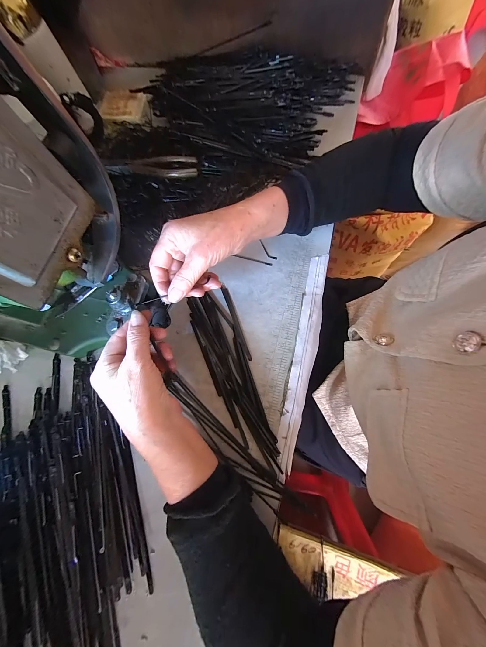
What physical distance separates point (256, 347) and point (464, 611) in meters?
0.224

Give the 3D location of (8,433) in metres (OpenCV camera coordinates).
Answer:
(-0.279, 0.131, 0.278)

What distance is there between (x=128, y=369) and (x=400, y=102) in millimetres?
795

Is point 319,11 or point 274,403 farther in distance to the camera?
point 319,11

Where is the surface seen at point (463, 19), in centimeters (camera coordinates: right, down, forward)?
(87.0, -120.1, 91.9)

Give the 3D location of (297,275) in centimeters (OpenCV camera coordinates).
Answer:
(7.1, -6.3, 30.3)

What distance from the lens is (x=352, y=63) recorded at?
1.275ft

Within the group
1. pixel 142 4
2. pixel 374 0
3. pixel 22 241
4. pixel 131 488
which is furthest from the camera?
pixel 142 4

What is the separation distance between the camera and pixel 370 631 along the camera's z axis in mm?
138

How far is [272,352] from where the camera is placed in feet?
0.912

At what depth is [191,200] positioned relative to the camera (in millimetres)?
341

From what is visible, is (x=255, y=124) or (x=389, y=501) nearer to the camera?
(x=389, y=501)

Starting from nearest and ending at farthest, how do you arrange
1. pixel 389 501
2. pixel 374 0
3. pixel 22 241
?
pixel 22 241 → pixel 389 501 → pixel 374 0

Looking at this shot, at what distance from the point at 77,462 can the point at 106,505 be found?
0.056 meters

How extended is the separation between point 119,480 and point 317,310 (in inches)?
11.54

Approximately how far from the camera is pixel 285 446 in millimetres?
244

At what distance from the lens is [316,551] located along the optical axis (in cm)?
38.9

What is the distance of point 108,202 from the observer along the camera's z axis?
0.711 ft

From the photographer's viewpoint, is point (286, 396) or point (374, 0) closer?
point (286, 396)

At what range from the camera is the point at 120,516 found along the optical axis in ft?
0.787

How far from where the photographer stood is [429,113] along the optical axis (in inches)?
20.73

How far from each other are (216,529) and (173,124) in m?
0.518

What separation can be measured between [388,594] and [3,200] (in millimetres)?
321
